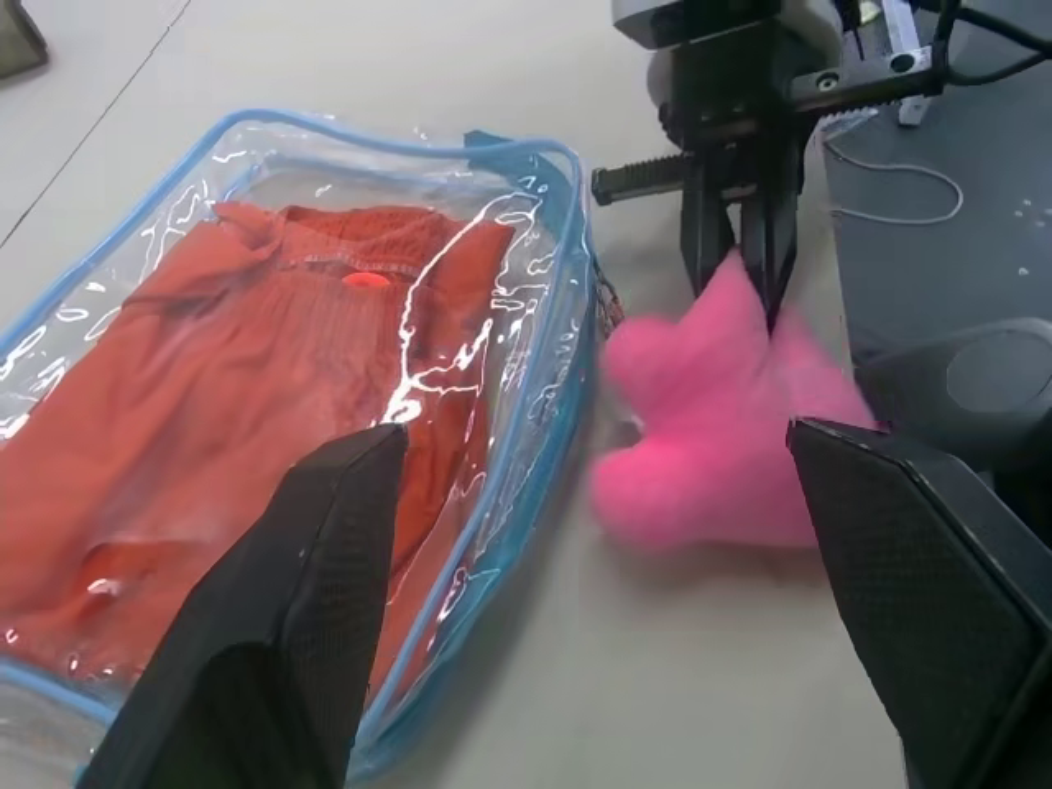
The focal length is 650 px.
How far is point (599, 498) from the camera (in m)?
0.203
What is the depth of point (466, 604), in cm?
18.8
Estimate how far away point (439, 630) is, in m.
0.185
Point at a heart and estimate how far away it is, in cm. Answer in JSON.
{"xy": [724, 413], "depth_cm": 19.2}
